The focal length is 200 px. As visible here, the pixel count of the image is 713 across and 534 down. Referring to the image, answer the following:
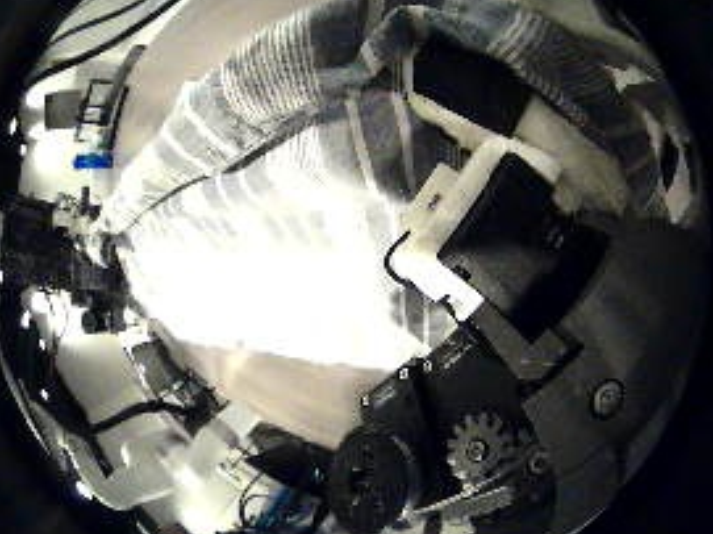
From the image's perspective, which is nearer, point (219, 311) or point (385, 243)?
point (385, 243)

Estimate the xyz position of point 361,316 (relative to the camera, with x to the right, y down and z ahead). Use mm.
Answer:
(5, 49, 191)

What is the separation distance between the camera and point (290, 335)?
0.223 m

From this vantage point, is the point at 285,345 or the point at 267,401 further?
the point at 267,401

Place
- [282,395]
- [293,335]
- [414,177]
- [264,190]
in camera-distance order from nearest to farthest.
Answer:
[414,177] → [264,190] → [293,335] → [282,395]

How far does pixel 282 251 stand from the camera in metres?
0.191

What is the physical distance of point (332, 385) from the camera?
0.235m

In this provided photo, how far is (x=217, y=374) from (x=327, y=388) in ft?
0.941

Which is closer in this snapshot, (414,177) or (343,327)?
(414,177)

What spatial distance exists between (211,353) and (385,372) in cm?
33.7

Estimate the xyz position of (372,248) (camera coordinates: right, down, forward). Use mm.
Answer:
(13, -15, 167)

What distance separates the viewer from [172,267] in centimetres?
24.3

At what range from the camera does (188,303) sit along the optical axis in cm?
25.7

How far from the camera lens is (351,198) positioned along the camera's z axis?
15.8 cm

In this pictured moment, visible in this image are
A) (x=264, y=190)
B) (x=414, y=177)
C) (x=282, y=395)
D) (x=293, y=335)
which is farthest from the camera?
(x=282, y=395)

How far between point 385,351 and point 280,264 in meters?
0.139

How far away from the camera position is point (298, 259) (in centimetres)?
18.9

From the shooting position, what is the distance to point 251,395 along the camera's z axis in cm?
31.4

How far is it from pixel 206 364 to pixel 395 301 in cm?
43.9

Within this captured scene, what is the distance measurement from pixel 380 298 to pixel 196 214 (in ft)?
0.810

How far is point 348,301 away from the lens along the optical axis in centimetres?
18.9

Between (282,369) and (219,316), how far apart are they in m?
0.118

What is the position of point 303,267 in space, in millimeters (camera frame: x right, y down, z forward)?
(-51, 0, 190)
